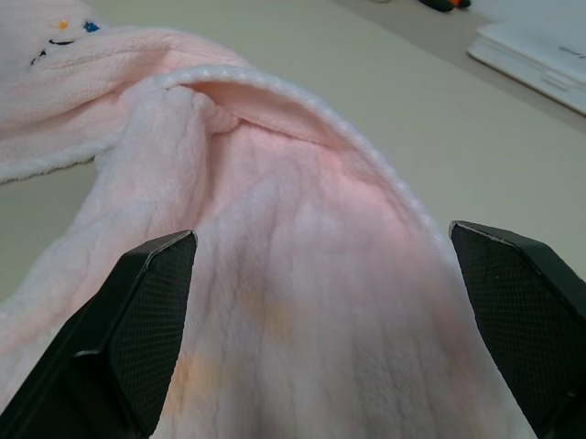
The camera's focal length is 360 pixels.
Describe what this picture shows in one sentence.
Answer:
A soft, pale pink cloth with a white edge lies partly folded on a light-coloured surface, seen between two dark gripper fingers.
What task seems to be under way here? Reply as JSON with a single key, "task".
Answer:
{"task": "handling or folding a soft cloth on a table"}
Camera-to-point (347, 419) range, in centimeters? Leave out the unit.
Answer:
11.4
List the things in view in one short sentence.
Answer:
There is a pale pink cloth, a light tabletop, two dark gripper fingers, a white object at the upper right and a small part of a black and orange object at the top.
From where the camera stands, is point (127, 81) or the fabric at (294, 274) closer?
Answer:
fabric at (294, 274)
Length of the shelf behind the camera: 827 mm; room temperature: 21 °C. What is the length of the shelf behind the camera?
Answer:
827 mm
